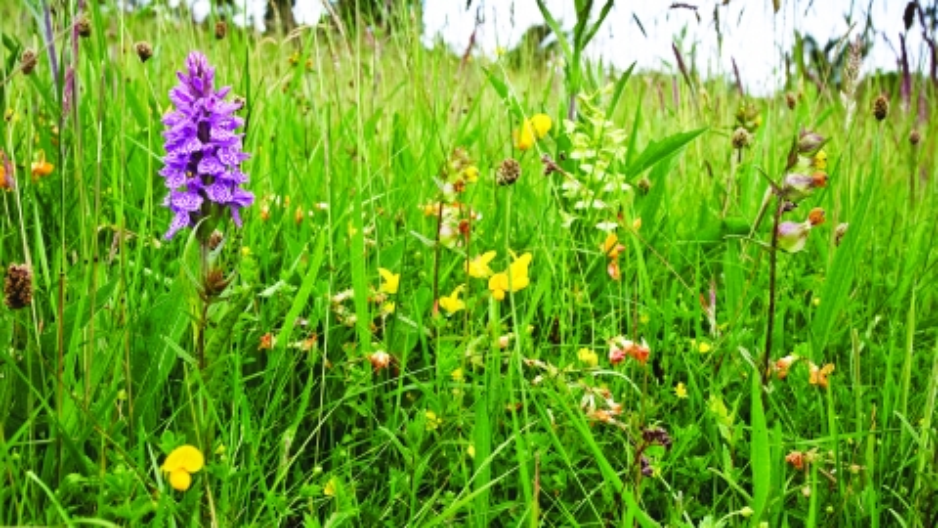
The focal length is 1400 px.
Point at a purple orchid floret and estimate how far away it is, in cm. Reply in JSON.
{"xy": [202, 149], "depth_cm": 59.6}
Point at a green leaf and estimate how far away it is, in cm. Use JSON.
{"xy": [759, 450], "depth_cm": 58.3}
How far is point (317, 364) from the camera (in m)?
0.69
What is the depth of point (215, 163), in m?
0.60
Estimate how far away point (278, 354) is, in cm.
64.5
